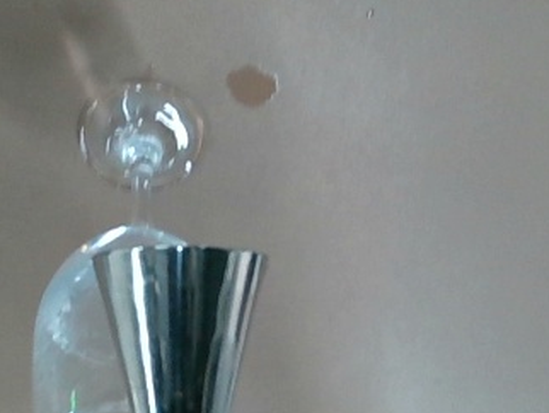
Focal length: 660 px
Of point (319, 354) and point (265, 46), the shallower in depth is point (265, 46).
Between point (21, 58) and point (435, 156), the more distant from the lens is point (435, 156).
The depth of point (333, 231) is 0.43 m.
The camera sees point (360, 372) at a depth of 0.53 m.
